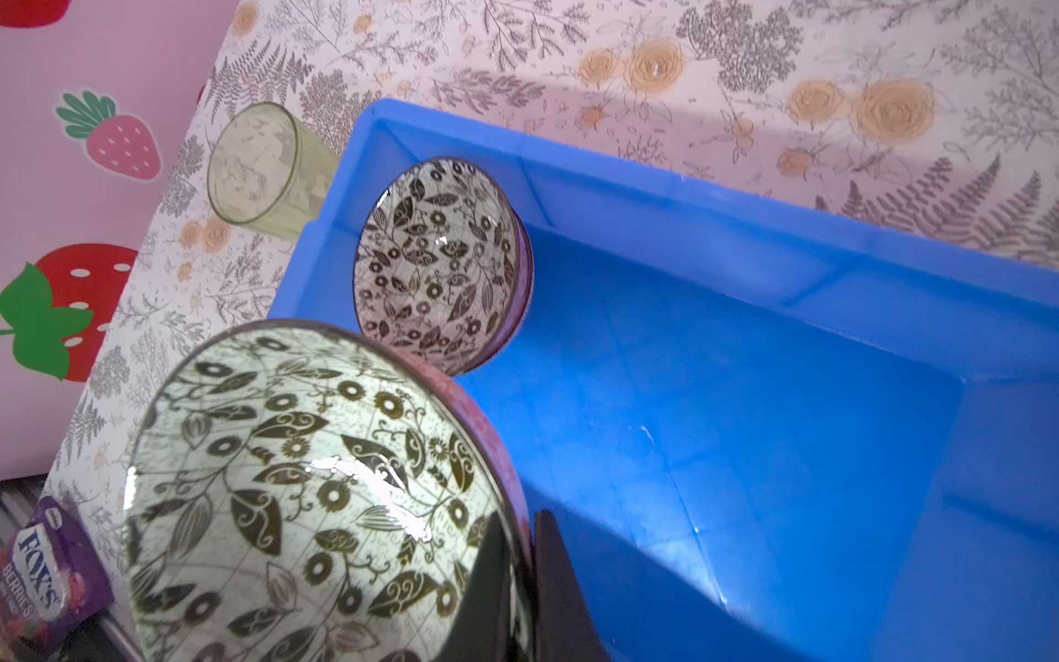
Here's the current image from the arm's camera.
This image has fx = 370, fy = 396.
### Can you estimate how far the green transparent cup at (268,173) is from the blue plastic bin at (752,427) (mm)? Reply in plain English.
The Euclidean distance from the blue plastic bin at (752,427) to the green transparent cup at (268,173) measures 341 mm.

